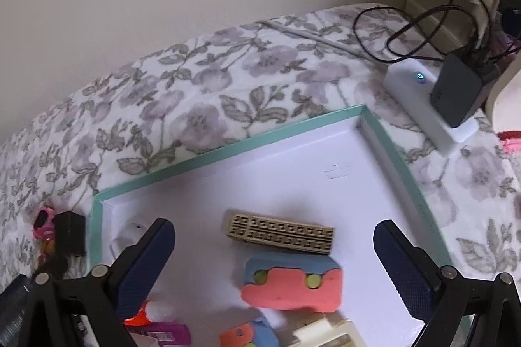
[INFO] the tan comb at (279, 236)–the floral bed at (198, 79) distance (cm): 24
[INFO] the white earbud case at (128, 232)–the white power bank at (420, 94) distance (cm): 31
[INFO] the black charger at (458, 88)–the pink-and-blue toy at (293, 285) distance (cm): 20
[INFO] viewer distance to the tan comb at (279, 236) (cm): 17
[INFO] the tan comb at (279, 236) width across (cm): 2
